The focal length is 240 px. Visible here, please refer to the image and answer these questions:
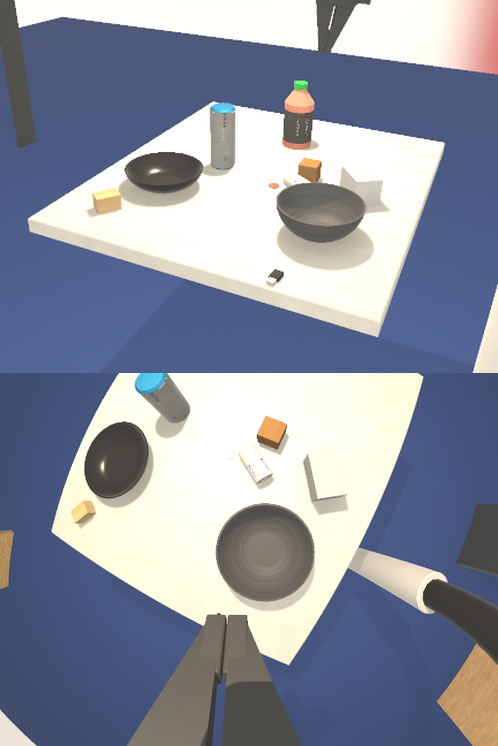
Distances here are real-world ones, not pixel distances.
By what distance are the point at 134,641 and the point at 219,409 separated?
150.5 cm

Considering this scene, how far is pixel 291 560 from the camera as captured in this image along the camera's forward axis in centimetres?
41.7

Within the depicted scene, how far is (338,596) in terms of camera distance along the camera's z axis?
1.303m

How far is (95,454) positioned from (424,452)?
163.6 centimetres

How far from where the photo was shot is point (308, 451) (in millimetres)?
398

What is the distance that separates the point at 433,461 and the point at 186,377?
149.9cm

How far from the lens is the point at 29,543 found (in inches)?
55.46

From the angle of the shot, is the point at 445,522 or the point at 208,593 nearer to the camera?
the point at 208,593

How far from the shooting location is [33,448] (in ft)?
4.239

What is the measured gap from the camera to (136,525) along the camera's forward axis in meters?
0.439

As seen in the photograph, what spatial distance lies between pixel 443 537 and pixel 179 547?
5.103 ft

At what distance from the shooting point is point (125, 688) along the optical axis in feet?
4.980

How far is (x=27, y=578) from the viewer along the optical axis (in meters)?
1.458

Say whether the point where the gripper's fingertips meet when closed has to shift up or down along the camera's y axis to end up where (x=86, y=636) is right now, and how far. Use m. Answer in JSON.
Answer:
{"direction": "down", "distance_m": 0.542}

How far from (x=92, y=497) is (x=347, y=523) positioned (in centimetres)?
51.6

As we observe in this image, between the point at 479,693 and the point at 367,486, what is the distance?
193.1 cm

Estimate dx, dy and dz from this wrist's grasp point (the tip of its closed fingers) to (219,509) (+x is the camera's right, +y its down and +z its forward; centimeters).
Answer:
(-4.2, -11.8, 30.9)

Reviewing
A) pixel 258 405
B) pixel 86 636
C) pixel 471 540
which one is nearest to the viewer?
pixel 258 405

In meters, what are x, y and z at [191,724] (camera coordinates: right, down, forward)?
(-0.017, 0.050, 0.061)

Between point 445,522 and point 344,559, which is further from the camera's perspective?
point 445,522

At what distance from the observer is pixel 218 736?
1.525 m

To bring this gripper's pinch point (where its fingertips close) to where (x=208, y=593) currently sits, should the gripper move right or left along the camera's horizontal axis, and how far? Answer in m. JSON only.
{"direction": "left", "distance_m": 0.065}

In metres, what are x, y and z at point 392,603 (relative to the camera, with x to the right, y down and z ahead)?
(0.865, 0.267, 1.286)

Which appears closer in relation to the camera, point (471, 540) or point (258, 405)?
point (258, 405)

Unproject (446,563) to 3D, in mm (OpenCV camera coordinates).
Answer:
(1280, 28, 1222)

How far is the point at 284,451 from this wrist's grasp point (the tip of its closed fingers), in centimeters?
36.9

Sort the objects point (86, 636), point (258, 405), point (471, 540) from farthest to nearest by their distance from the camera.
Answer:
point (86, 636)
point (471, 540)
point (258, 405)
